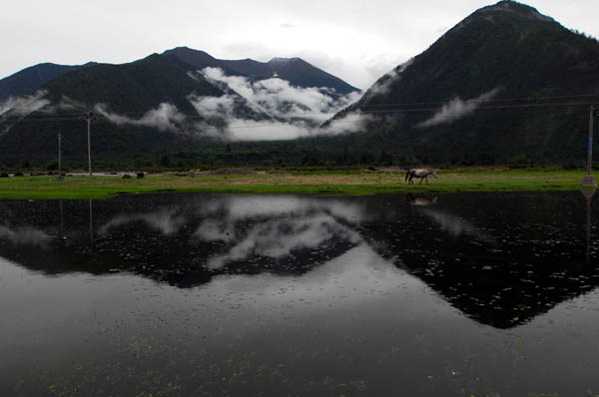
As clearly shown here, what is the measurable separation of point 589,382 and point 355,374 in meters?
4.34

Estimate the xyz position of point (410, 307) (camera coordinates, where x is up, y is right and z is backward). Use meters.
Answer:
(-3.01, 3.07, -12.12)

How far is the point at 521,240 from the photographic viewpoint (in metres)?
21.0

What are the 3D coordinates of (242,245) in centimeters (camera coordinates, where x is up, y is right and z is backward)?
(-221, -268, -2055)

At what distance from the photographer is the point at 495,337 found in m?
10.1

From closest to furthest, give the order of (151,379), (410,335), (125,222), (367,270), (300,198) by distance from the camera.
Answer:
1. (151,379)
2. (410,335)
3. (367,270)
4. (125,222)
5. (300,198)

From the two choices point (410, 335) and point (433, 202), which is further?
point (433, 202)

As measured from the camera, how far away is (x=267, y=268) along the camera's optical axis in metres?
16.4

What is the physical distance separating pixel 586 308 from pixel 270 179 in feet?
217

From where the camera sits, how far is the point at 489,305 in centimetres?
1225

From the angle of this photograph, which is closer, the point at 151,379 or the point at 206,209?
the point at 151,379

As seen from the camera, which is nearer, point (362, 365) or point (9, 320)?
point (362, 365)

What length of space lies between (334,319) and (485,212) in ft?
75.0

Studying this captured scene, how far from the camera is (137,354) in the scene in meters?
9.29

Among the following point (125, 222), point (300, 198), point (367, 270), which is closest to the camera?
point (367, 270)

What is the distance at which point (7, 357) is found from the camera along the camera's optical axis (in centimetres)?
929

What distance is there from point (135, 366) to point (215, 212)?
77.7 feet

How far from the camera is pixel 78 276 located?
51.5 ft

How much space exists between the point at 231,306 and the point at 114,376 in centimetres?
419

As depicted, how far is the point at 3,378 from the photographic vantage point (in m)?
8.41

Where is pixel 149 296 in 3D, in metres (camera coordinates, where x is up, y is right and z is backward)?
(-2.95, -4.51, -13.21)

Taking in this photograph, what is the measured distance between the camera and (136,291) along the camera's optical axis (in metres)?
13.8

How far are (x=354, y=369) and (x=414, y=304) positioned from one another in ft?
14.1
